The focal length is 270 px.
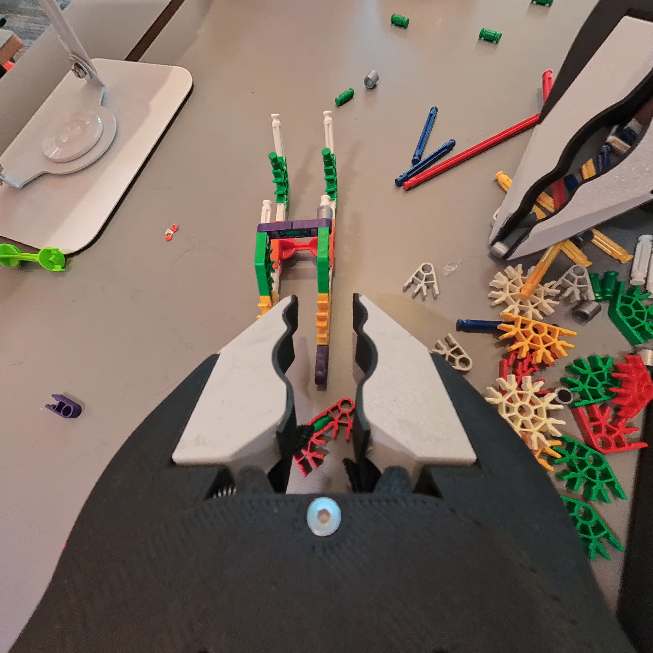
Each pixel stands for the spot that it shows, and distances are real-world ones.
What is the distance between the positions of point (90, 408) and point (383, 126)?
1.023 feet

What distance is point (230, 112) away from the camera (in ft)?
0.851

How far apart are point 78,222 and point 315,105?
234 mm

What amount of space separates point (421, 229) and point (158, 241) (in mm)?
209

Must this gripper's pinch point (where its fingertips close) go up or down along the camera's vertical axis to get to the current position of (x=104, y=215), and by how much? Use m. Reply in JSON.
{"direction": "up", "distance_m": 0.081}

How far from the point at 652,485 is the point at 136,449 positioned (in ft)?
0.711

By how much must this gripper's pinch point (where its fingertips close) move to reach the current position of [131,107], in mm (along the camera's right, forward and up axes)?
(-196, 124, 205)

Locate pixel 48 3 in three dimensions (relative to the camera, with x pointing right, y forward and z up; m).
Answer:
(-0.230, 0.227, 0.267)

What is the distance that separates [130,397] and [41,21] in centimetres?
412.3

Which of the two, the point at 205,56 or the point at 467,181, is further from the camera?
the point at 205,56

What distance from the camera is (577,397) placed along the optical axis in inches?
5.99

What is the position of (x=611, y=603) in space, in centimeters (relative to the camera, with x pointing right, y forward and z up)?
(13.2, 12.7, -12.8)

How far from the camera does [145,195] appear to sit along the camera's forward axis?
244mm

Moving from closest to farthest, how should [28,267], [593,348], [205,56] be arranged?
[593,348] → [28,267] → [205,56]

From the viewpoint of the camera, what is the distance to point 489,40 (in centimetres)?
23.9

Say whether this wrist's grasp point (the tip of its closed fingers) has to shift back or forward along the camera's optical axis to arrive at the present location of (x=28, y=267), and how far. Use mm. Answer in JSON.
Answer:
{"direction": "forward", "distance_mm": 86}

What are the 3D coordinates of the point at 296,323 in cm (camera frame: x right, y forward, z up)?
(-1.4, 12.7, 0.1)

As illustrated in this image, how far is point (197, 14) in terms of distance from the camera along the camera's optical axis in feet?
1.029

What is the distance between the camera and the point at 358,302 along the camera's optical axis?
124 mm

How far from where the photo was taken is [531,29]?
9.30 inches

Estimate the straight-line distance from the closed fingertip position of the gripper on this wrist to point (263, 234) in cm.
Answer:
5.7

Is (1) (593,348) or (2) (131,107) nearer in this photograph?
(1) (593,348)

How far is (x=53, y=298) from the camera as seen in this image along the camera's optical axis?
22.4 centimetres

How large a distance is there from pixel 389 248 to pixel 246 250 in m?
0.109

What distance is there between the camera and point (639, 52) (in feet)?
0.374

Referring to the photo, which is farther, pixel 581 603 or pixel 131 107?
pixel 131 107

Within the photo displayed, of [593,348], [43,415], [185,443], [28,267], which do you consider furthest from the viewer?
[28,267]
